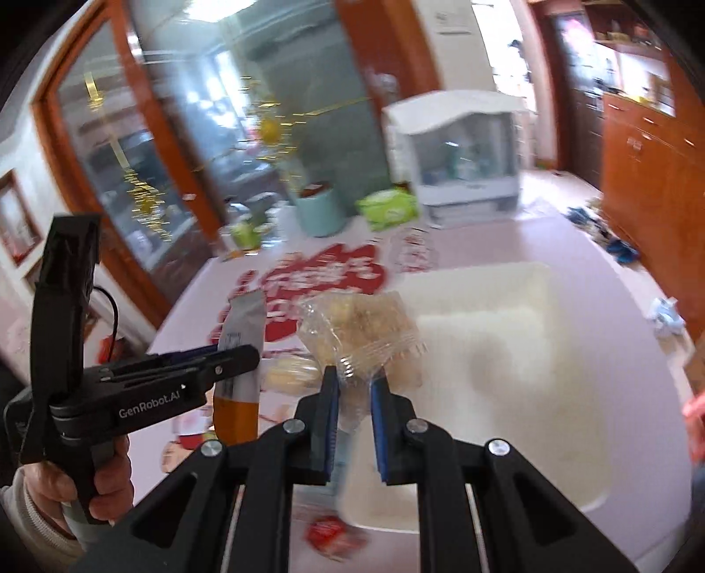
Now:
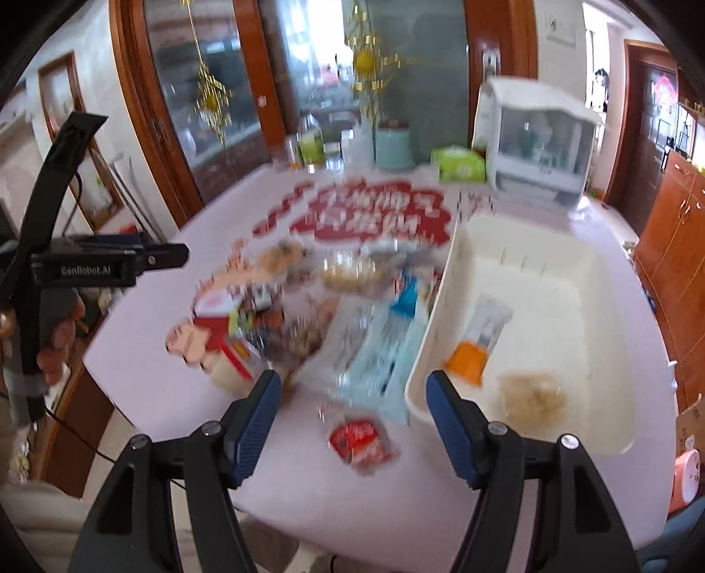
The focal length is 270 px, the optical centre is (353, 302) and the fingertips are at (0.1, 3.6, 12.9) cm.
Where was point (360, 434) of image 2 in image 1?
[327, 531]
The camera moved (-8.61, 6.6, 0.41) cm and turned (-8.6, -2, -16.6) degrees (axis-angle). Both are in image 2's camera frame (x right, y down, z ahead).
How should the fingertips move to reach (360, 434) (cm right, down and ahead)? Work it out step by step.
Same point in image 1: (327, 531)
Lens distortion: too large to triangulate
Depth ~ 23.5 cm
Right of the camera ~ 0.7 cm
Down from the camera ~ 12.5 cm
From the fingertips = (right, down, depth) - fingertips = (0.7, 12.5, 23.5) - (0.1, 3.6, 12.9) = (0.6, 8.9, 10.6) cm
Would closing now pinch that exact spot? no
